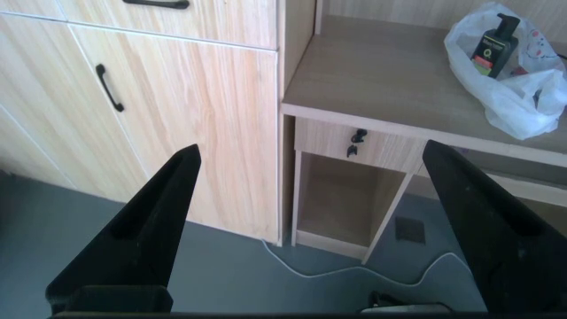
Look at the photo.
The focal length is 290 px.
**Question:** Depth to the bag seen at (508, 66), please. Round it.
**Answer:** About 65 centimeters

**Question:** Tell me the distance between the camera and point (260, 35). Round it.
**Answer:** About 51 centimeters

**Question:** Which has the larger distance to the camera, point (361, 185) or point (493, 108)?
**Answer:** Point (361, 185)

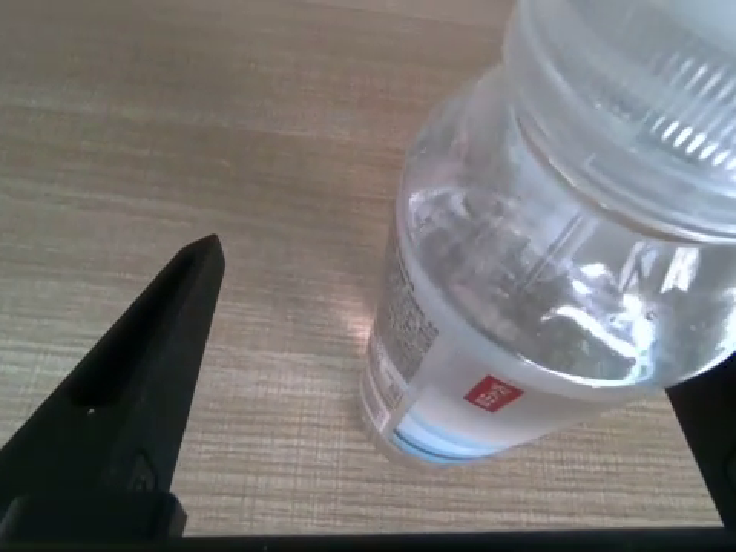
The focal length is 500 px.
**Question:** Depth to point (637, 511), please. Round it.
**Answer:** About 22 centimeters

**Question:** Tell me the distance between the camera and point (359, 31). Round it.
**Answer:** About 32 centimeters

**Question:** Which has the larger distance to the camera, point (359, 282) or point (442, 66)?
**Answer:** Point (442, 66)

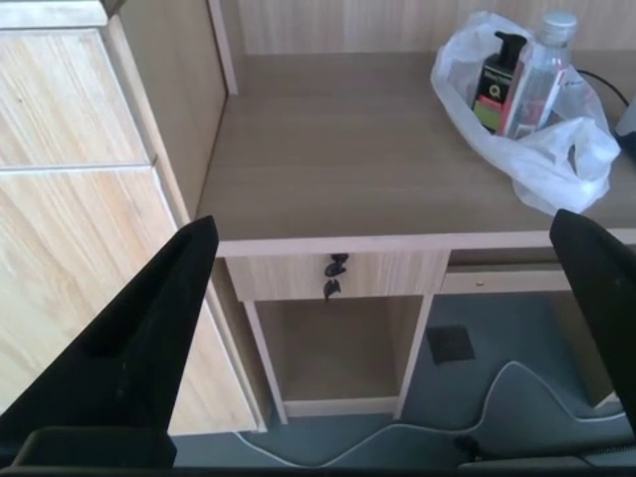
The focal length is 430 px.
**Question:** Depth to point (149, 127), please. Round it.
**Answer:** About 42 centimeters

**Question:** Tell me the distance between the camera and the dark black-capped bottle seen at (498, 86). Round it.
**Answer:** About 60 centimeters

**Question:** Which has the larger distance to the camera, point (149, 96) or point (584, 371)?
**Answer:** Point (584, 371)

